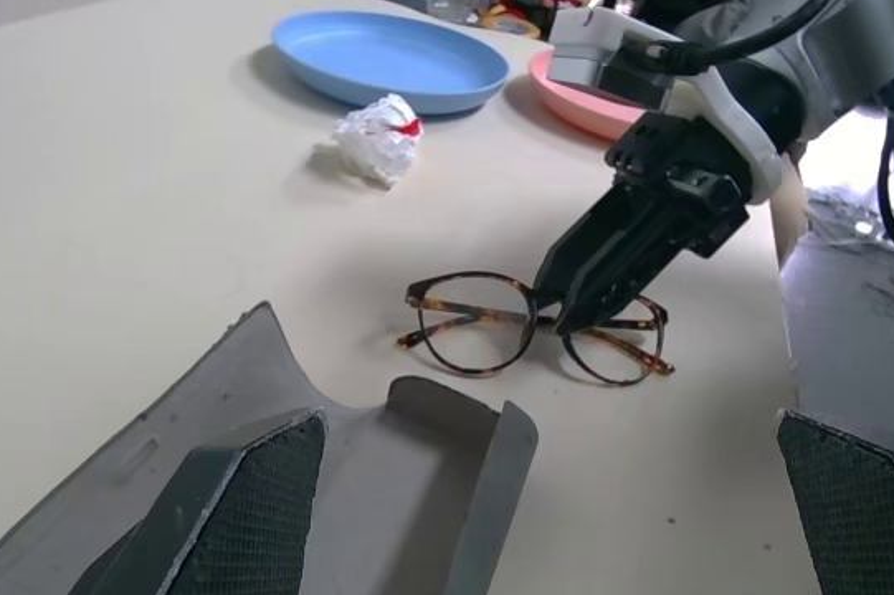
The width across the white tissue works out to 5.3 centimeters.
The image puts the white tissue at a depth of 39.1 centimeters.
